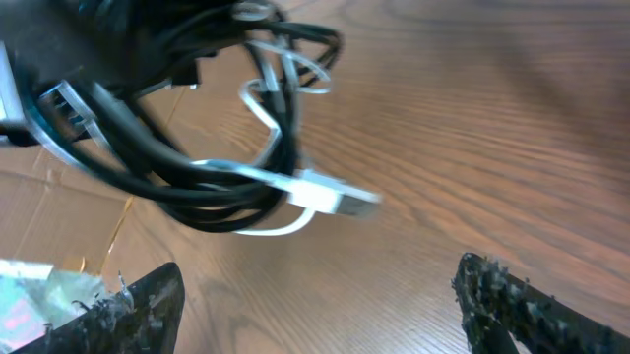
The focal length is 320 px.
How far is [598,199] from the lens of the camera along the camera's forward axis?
0.208 metres

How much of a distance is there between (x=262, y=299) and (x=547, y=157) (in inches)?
12.93

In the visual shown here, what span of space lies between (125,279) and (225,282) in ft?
1.308

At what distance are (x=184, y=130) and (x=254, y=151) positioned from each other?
1.064ft

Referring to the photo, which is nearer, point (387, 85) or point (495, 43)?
point (495, 43)

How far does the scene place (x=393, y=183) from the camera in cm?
31.9

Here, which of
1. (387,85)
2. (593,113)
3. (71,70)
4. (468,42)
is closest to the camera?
(71,70)

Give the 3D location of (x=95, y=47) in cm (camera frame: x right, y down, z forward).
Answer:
(-7.4, -4.4, 10.8)

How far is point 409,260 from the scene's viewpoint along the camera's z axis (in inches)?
11.11

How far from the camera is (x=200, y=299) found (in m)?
0.485

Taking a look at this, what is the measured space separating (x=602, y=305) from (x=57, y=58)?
299 millimetres

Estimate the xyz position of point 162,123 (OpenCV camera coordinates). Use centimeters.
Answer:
(-40.2, -14.1, 85.9)

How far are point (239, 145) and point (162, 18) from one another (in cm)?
45.2

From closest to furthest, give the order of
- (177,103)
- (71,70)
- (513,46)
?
(71,70), (513,46), (177,103)

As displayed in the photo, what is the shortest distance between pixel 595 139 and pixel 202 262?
19.86 inches

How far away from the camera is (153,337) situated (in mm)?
83

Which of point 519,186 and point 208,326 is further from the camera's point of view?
point 208,326

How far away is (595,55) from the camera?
0.774 ft

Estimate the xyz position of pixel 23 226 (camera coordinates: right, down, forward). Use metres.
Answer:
(-0.676, 0.120, 0.740)

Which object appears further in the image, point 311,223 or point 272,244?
point 272,244

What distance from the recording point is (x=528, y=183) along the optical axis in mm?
238

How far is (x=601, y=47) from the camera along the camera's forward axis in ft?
0.769

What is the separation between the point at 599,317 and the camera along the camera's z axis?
0.190 metres
